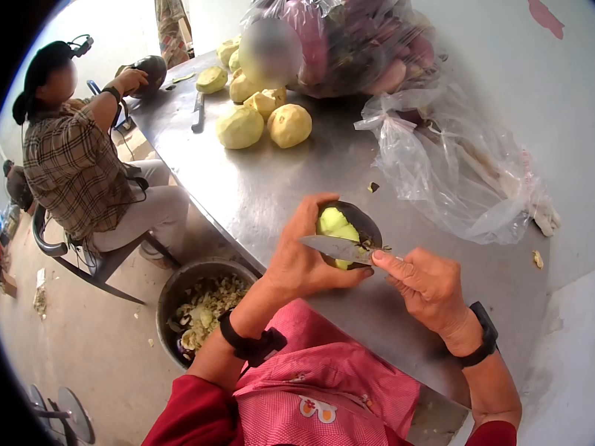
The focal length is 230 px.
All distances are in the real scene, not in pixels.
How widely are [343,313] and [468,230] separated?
26.0 centimetres

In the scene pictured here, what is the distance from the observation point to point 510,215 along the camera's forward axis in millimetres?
325

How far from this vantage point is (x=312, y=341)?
446 millimetres

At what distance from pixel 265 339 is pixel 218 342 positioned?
7.0 cm

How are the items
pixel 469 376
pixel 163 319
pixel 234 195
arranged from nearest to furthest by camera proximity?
pixel 469 376
pixel 234 195
pixel 163 319

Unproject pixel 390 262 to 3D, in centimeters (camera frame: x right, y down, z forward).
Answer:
(9.6, 4.1, 22.1)

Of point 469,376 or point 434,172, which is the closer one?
point 469,376

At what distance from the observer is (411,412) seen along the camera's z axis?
1.168ft

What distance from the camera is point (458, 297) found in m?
0.203

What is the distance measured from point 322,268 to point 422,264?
0.113 meters

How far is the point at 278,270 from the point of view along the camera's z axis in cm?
26.0

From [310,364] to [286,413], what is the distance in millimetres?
186

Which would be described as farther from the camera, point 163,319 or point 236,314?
point 163,319

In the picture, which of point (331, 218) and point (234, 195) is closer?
point (331, 218)

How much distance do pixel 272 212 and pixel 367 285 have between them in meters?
0.193

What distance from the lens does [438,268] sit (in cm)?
21.0

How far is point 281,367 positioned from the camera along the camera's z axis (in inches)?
15.17

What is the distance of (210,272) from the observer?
1035 mm

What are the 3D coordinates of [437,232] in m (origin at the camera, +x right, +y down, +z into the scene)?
(0.240, 0.017, 0.344)

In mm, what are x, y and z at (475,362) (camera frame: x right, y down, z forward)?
(215, 178, 181)

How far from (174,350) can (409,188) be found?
1.111 meters

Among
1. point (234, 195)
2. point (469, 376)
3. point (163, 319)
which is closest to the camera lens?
point (469, 376)

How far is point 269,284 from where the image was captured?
0.842ft
